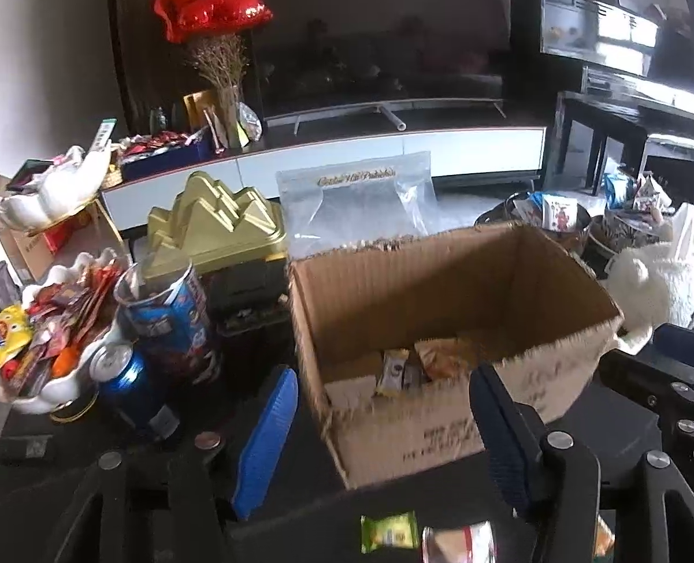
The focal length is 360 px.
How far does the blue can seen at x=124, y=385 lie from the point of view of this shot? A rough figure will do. It's about 274 mm away.
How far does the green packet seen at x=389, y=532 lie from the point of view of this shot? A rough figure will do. It's about 234 mm away.
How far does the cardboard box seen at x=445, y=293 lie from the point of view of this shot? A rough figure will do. It's about 349 mm away.
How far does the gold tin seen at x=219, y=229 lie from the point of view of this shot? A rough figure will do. It's about 425 mm away.
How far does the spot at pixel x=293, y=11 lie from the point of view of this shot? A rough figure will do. It's about 1148 mm away.
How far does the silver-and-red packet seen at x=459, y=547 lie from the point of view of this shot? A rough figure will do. It's about 215 mm away.
